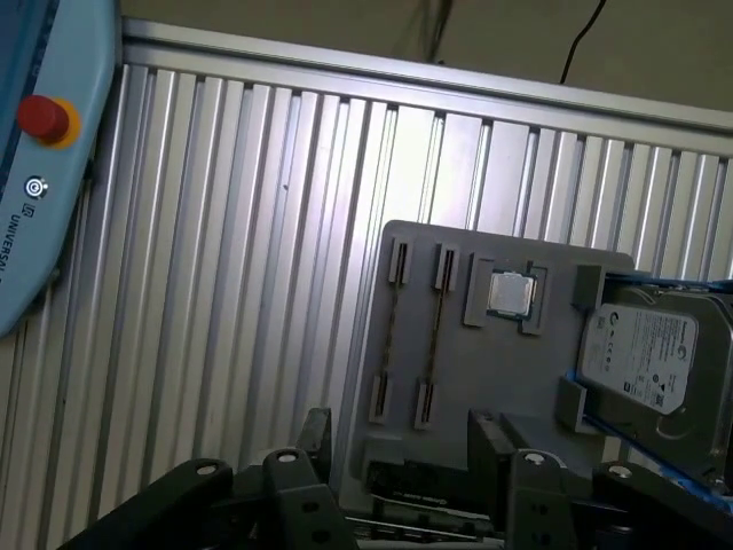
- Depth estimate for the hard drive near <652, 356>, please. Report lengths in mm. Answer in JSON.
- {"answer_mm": 278}
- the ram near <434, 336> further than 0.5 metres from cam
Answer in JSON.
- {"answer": false}
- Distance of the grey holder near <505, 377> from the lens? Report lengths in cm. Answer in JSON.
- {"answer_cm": 37}
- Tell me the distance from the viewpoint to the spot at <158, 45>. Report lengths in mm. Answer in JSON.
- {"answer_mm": 367}
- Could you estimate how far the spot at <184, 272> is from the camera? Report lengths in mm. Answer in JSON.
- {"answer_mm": 371}
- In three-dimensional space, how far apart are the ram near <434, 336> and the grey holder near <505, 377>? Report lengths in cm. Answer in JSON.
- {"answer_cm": 7}
